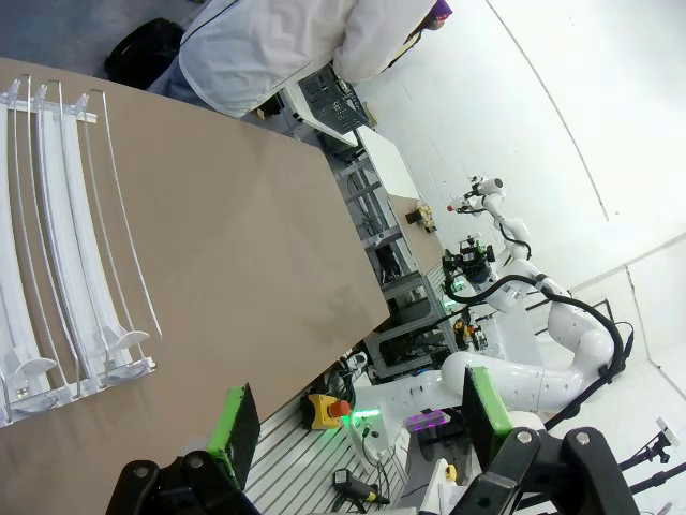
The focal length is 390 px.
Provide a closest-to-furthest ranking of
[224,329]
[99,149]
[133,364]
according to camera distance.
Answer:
[133,364] → [99,149] → [224,329]

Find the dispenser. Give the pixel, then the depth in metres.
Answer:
(64,247), 0.362 metres

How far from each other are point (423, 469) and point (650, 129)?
4304 millimetres

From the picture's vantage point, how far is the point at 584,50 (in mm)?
3140

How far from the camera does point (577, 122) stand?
338.8cm

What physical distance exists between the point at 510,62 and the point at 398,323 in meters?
3.064

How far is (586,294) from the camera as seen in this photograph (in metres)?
3.718

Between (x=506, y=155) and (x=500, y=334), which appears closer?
(x=500, y=334)

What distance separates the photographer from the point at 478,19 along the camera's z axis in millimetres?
3546

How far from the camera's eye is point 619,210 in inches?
133.02

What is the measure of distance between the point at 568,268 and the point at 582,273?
16.9 centimetres

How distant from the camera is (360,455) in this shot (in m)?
1.015

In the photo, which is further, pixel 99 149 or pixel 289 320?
pixel 289 320

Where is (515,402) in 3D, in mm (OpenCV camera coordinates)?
(396, 302, 847)

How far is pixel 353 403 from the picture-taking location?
1036mm

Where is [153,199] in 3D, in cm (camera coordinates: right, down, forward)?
(-29.8, -11.9, 52.7)

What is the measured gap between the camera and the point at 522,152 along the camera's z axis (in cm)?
371.9

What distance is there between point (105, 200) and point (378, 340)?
9.114 ft
